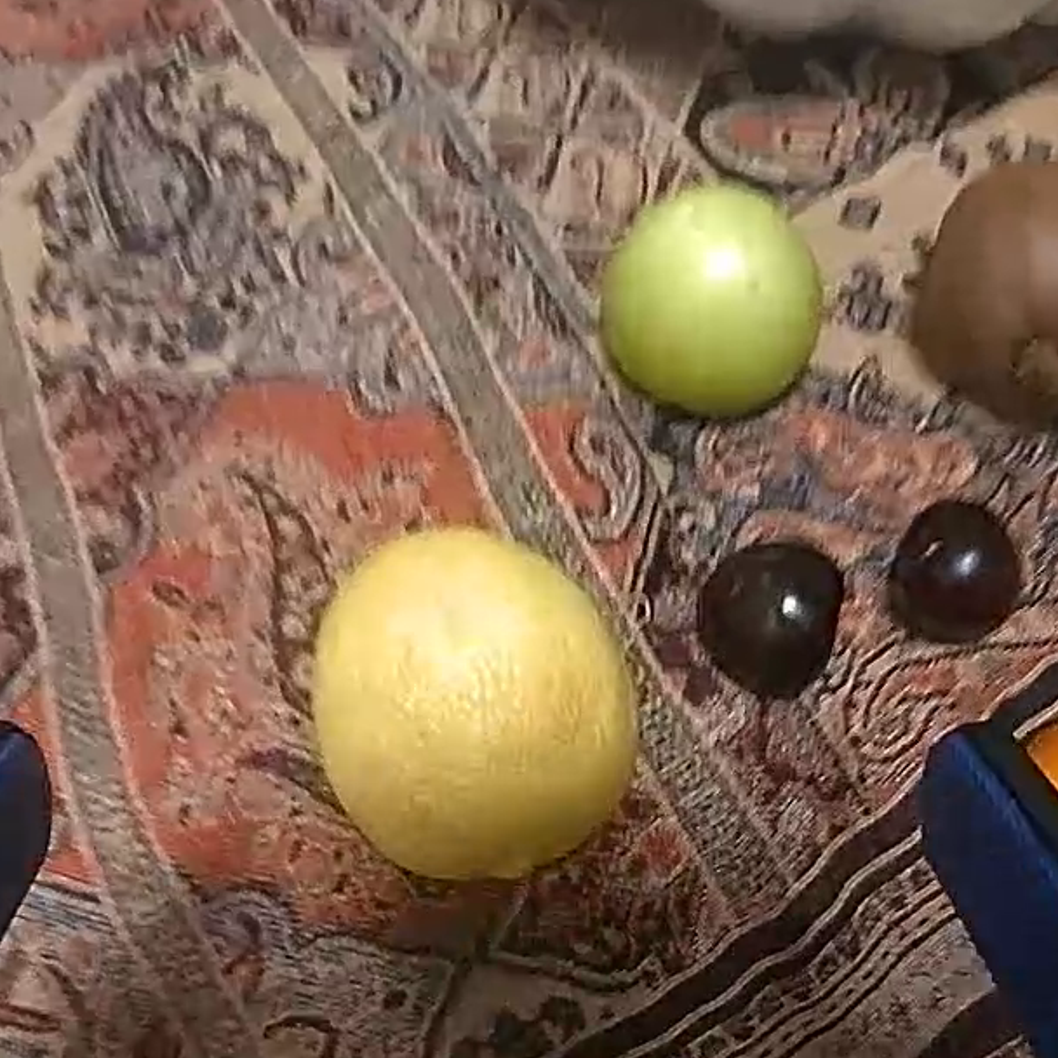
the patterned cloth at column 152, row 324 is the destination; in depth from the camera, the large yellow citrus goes farther
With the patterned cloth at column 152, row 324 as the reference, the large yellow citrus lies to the right in the picture.
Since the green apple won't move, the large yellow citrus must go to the right in the image to meet it.
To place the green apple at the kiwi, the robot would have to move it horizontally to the right in the image.
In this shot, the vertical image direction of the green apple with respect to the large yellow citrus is up.
